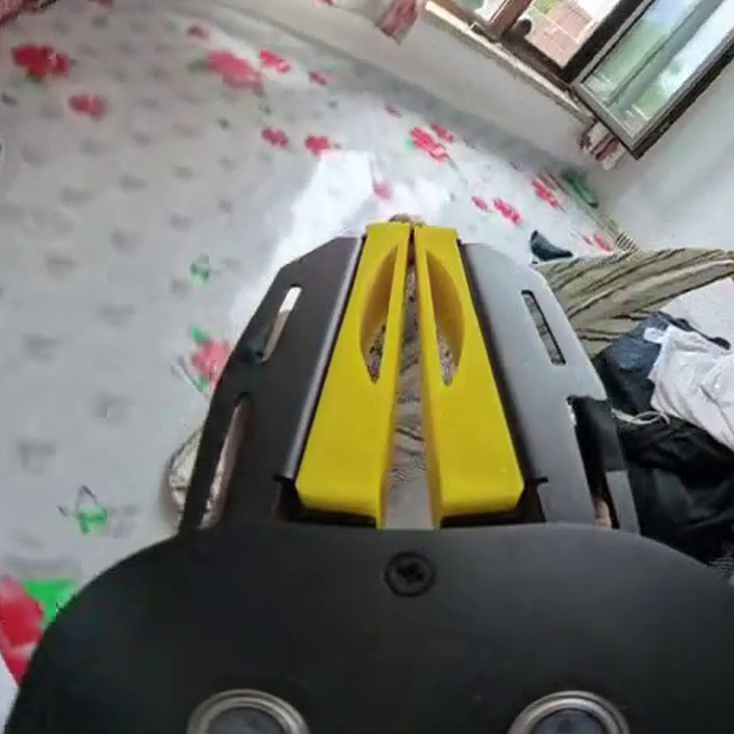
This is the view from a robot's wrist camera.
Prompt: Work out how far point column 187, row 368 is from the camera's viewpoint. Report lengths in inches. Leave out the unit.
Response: 25.4

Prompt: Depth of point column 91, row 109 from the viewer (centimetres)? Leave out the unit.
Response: 74.8

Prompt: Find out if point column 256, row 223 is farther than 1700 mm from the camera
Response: Nope.

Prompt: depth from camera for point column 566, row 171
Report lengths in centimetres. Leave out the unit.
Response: 224.8

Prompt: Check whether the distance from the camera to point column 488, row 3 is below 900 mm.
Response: Nope.

